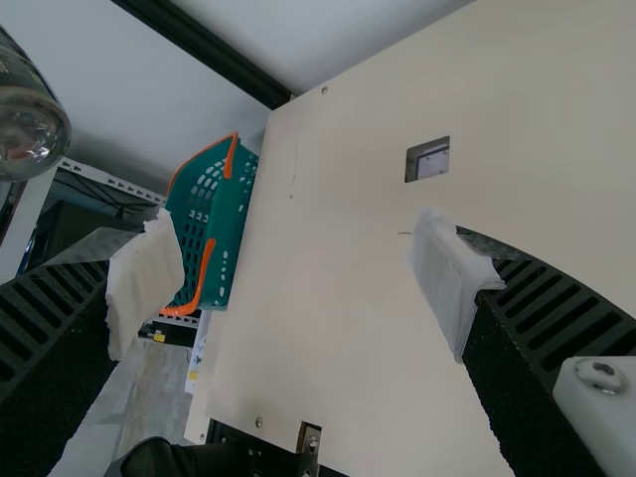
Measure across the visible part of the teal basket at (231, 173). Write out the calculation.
Real span ≈ 37.7 cm
Opposite edges: (184, 314), (221, 140)
Span in pixels = √((221 - 184)² + (314 - 140)²) = 178 px
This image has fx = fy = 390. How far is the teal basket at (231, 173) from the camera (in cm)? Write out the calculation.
Depth = focal length · real span / span in pixels = 390 · 37.7 / 178 = 82.6 cm
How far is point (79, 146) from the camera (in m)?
1.22
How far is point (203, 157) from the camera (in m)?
0.92
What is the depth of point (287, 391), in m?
0.54
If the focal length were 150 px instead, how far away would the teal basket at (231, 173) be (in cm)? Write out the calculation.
Depth = focal length · real span / span in pixels = 150 · 37.7 / 178 = 31.8 cm
